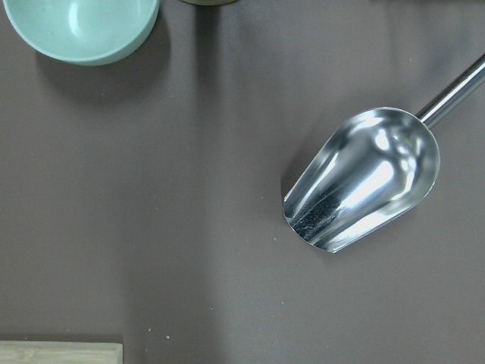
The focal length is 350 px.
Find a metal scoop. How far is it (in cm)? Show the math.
Position in the image: (364, 178)
Opposite edges: (370, 110), (421, 200)
Size in the image = √((421 − 370)² + (200 − 110)²) = 103 px
Physical size ≈ 9.4 cm
Distance from the camera = focal length × physical size ÷ size in the image = 350 × 9.4 ÷ 103 = 31.9 cm
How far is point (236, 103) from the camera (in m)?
0.349
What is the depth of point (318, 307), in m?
0.348
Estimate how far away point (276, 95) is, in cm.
35.0
